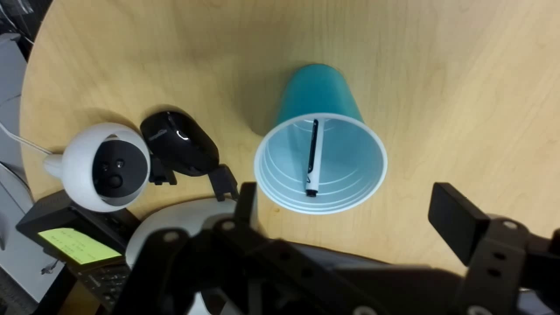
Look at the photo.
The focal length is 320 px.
The distance from the camera to the black mouse is 334 mm.
The estimate for the length of the black mouse is 86 mm.
The z-distance from the camera to the marker is 285 mm.
Edge to edge, the black mouse spans 56 mm.
